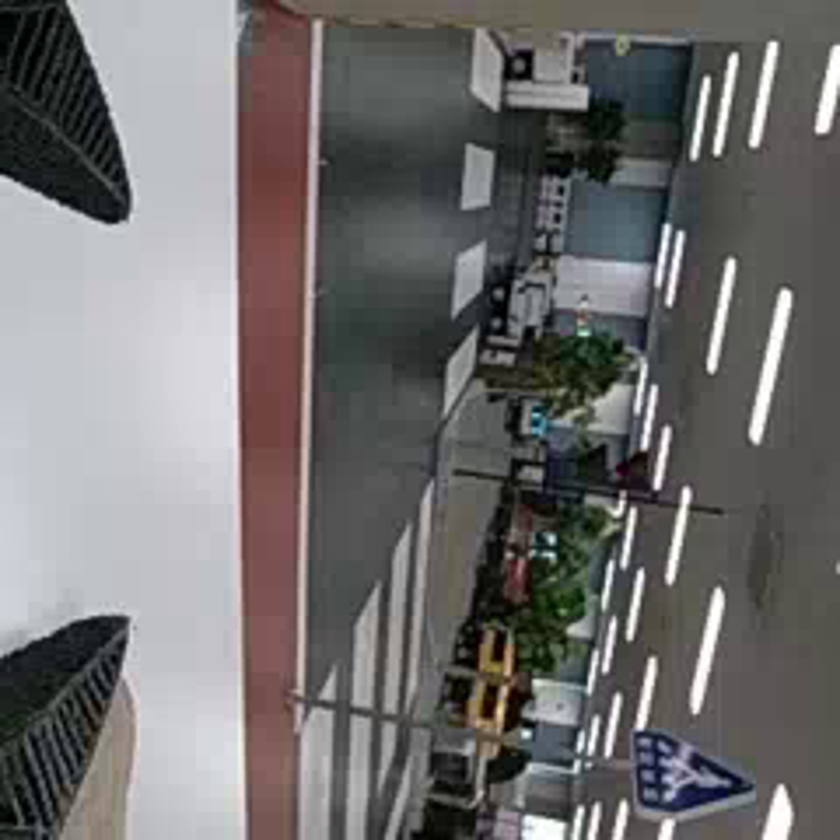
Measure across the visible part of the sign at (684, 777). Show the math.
Real size: about 46.8 cm
Edges: (635, 777), (747, 777)
Size in pixels = 747 - 635 = 112 px
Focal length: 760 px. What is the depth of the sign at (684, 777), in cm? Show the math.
Distance = focal length * real size / size in pixels = 760 * 46.8 / 112 = 317.6 cm
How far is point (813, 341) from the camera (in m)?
5.283
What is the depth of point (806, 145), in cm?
608.8
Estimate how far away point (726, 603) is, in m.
6.627
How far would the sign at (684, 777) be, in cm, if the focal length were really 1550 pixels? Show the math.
Distance = focal length * real size / size in pixels = 1550 * 46.8 / 112 = 647.7 cm
